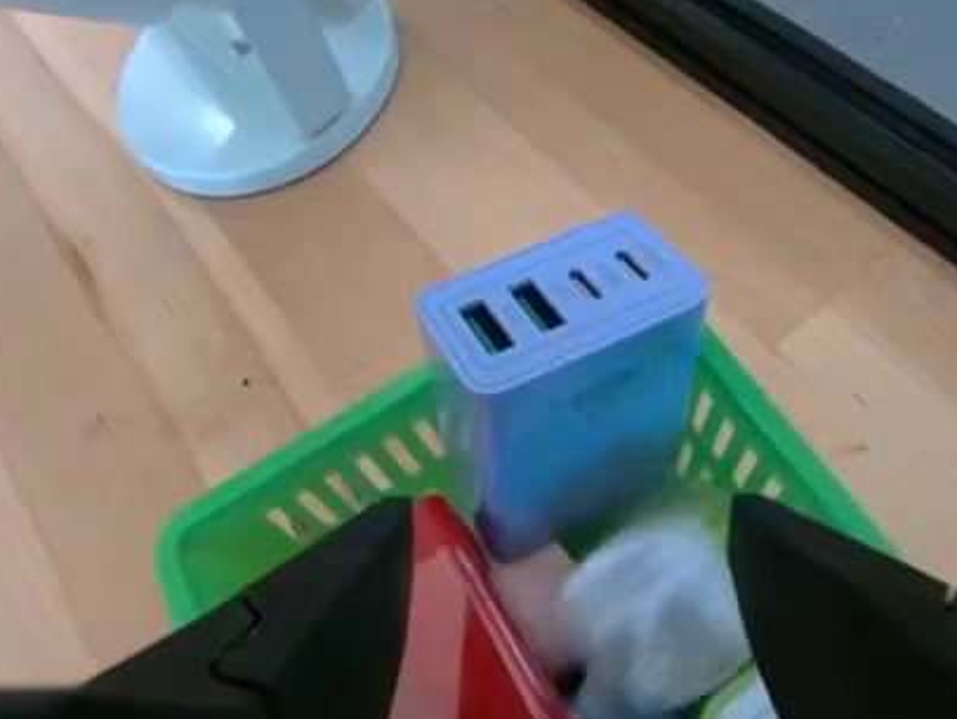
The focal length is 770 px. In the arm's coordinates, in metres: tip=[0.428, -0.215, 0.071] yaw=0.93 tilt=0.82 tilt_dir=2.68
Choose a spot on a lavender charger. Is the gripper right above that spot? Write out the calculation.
Lavender charger: pixel (566, 366)
Going straight down, the gripper lands at: (602, 578)
Offset right in the image ≈ -0.001 m
Offset up in the image ≈ 0.027 m
Image right, in the arm's axes = (cos(yaw), sin(yaw)) = (cos(0.93), sin(0.93)) = (0.598, 0.802)
Image up, in the arm's axes = (-sin(yaw), cos(yaw)) = (-0.802, 0.598)
Move = offset right * image right + offset up * image up = -0.001 * (0.598, 0.802) + 0.027 * (-0.802, 0.598) = (-0.022, 0.015) m
New position = tip + move = (0.428, -0.215) + (-0.022, 0.015) = (0.406, -0.200) m
Distance to move = sqrt((-0.022)^2 + 0.015^2) = 0.027 m
Lined up (within 0.02 m)? 0.027 >= 0.02, so no
